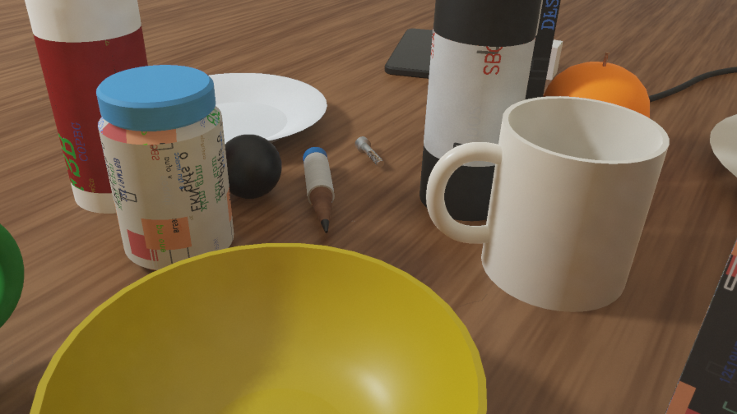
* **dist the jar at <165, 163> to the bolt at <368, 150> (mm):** 191
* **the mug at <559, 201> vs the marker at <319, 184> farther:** marker
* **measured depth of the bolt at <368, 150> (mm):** 473
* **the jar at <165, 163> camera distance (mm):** 312
